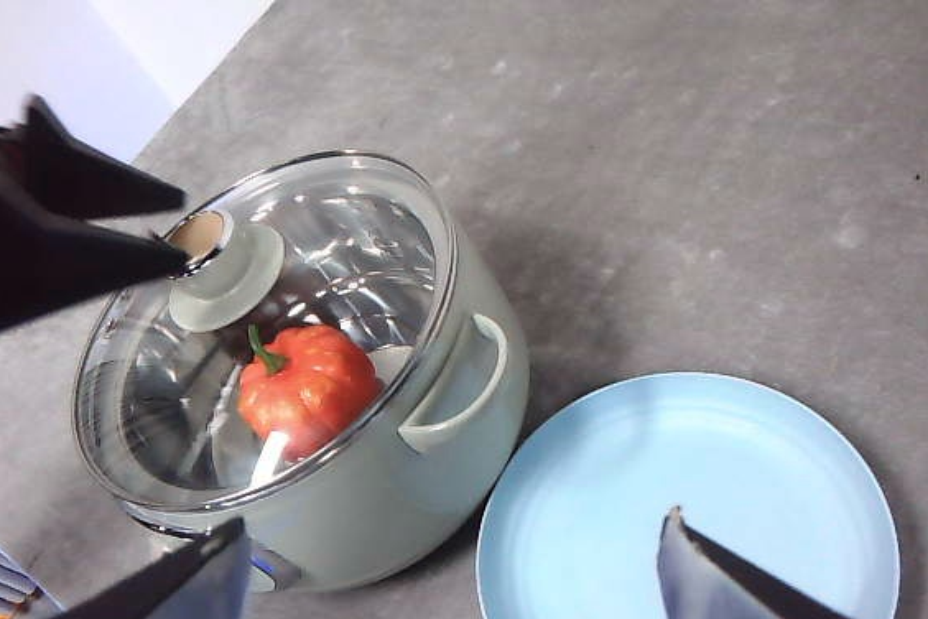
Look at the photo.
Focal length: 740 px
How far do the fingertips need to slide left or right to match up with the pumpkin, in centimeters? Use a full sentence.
To line the gripper up with the pumpkin, it needs to move 8.3 centimetres left.
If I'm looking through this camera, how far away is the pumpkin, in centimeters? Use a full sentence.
The distance between the lens and the pumpkin is 41.5 centimetres.
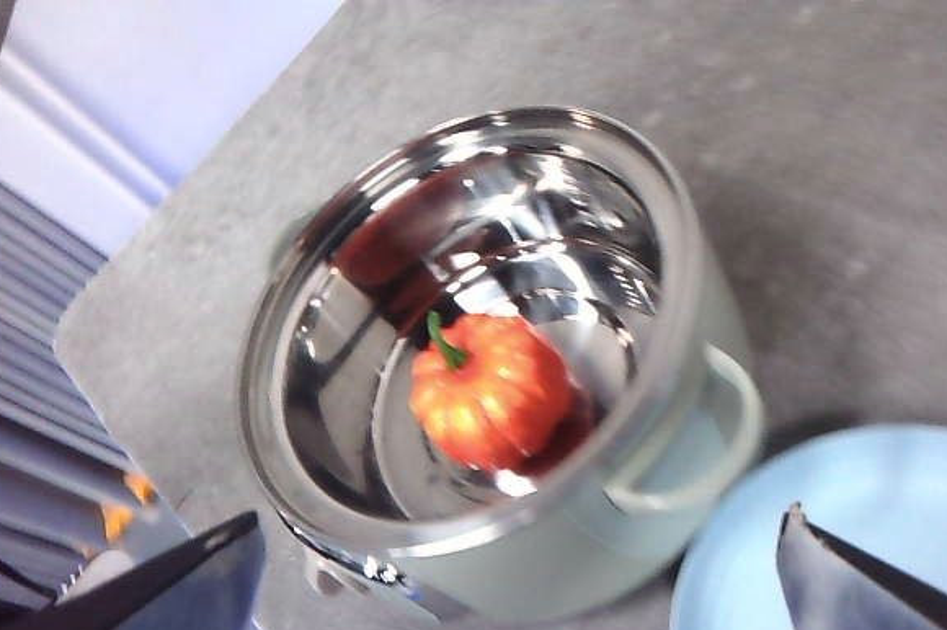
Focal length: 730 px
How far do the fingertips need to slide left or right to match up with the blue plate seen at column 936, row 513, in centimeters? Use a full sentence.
To line the gripper up with the blue plate, it needs to move 18.9 centimetres right.
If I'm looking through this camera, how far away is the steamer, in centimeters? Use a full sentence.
The distance between the lens and the steamer is 27.8 centimetres.
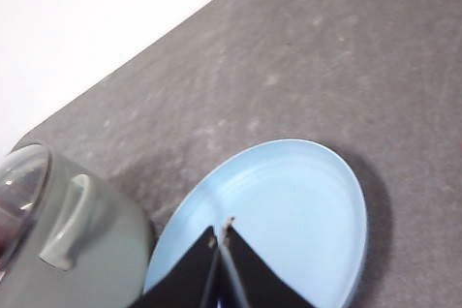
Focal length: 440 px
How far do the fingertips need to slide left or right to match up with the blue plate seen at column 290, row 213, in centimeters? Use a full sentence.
To line the gripper up with the blue plate seen at column 290, row 213, it needs to move 5.6 centimetres right.
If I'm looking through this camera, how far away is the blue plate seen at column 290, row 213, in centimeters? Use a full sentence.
The distance between the lens and the blue plate seen at column 290, row 213 is 34.6 centimetres.
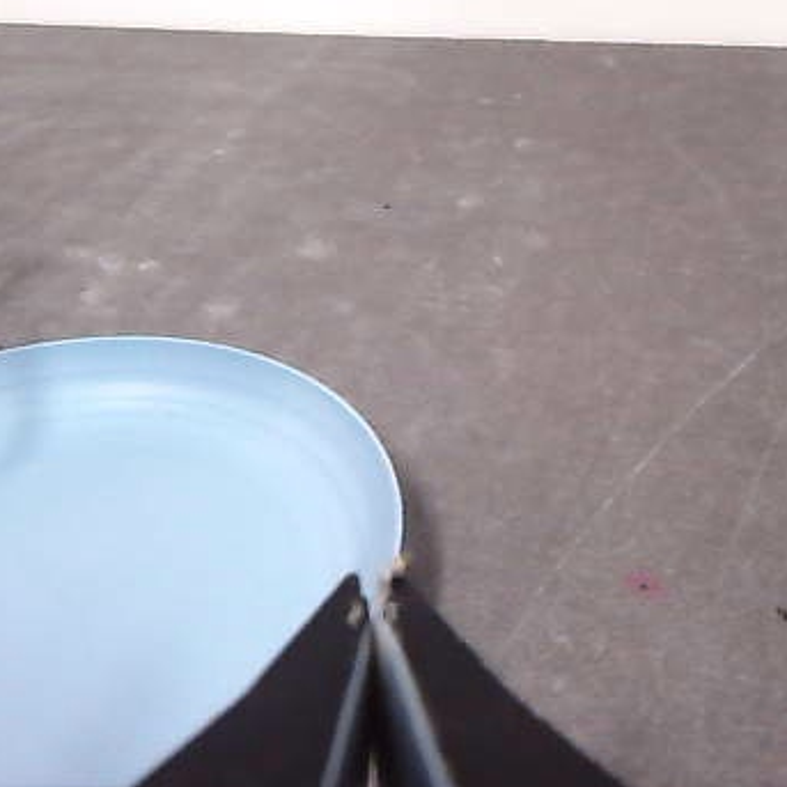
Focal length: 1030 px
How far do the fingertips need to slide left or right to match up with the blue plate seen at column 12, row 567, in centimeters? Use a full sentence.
To line the gripper up with the blue plate seen at column 12, row 567, it needs to move 10.7 centimetres left.
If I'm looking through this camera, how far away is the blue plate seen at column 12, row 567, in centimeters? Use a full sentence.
The distance between the lens and the blue plate seen at column 12, row 567 is 30.7 centimetres.
